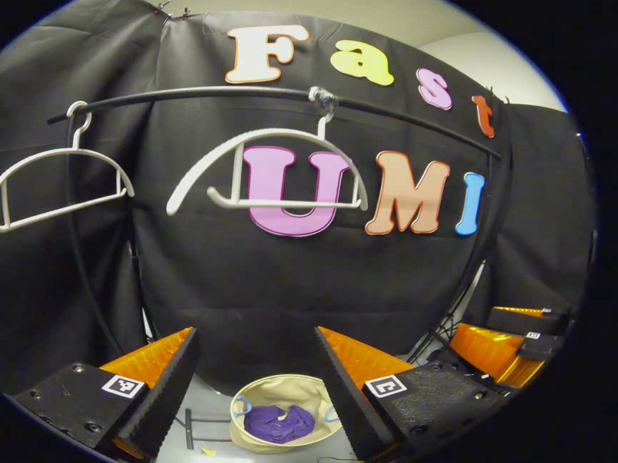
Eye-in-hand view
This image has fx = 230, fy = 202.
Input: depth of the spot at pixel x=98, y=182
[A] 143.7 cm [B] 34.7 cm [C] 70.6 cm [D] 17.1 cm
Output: B
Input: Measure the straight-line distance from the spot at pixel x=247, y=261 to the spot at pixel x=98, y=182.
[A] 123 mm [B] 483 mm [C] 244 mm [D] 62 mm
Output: B
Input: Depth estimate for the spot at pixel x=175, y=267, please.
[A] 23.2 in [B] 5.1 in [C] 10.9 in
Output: A
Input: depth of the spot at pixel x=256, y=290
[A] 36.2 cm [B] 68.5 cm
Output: B
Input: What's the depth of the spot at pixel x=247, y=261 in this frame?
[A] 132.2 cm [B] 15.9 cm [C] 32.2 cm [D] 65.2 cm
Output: D
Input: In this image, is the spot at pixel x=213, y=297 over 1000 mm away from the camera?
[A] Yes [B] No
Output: B
